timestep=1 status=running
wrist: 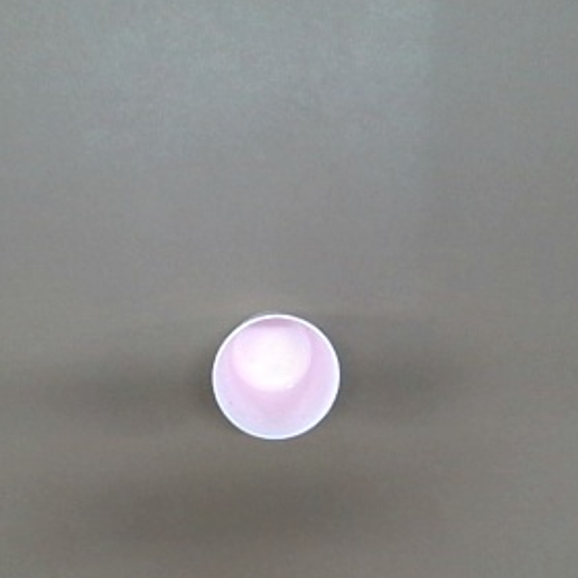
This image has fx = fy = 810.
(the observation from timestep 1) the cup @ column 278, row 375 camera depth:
56.2cm.
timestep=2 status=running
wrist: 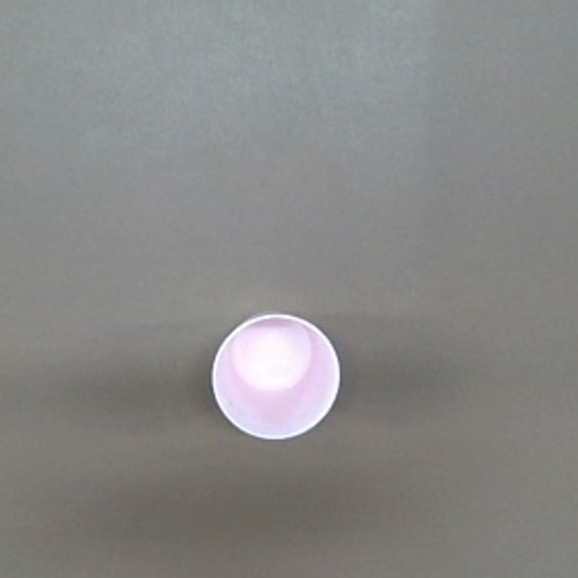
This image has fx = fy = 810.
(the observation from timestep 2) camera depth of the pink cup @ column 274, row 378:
56.2cm.
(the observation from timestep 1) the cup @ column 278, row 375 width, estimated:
8.9cm.
